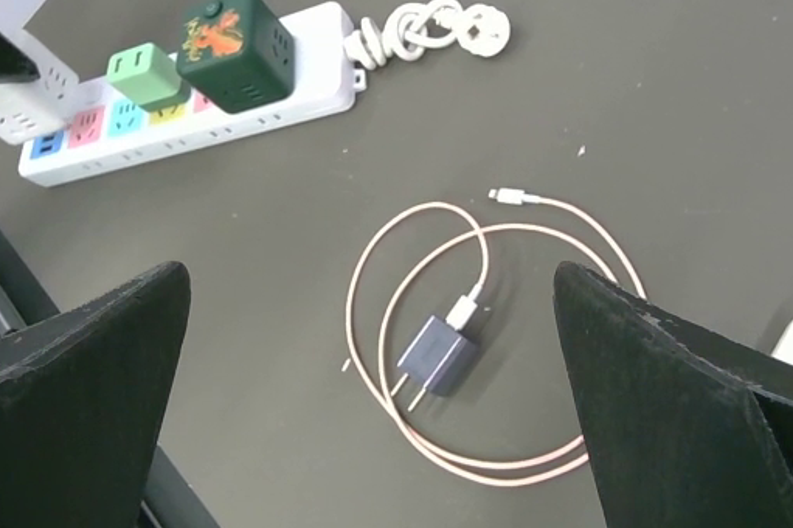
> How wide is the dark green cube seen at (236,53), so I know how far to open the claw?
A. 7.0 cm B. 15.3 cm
A.
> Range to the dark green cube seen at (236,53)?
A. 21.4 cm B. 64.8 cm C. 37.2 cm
C.
